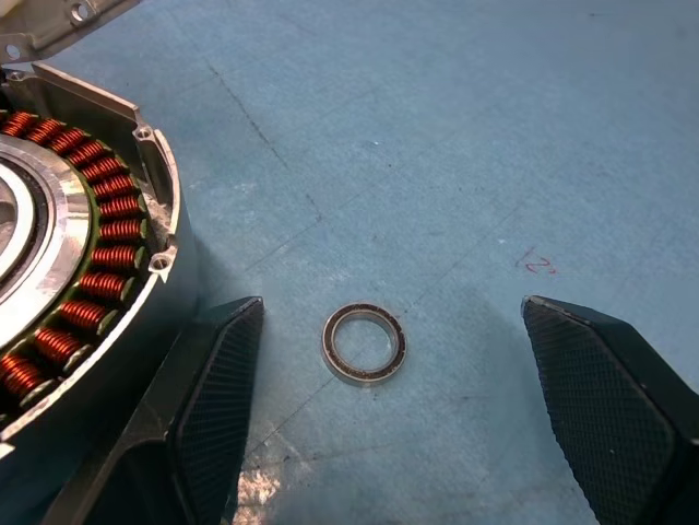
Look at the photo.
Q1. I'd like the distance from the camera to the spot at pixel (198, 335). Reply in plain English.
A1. The camera sees the spot at pixel (198, 335) at a depth of 8.1 cm.

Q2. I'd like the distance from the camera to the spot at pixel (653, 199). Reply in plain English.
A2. The camera sees the spot at pixel (653, 199) at a depth of 15.5 cm.

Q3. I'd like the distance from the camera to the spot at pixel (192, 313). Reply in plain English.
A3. The camera sees the spot at pixel (192, 313) at a depth of 9.1 cm.

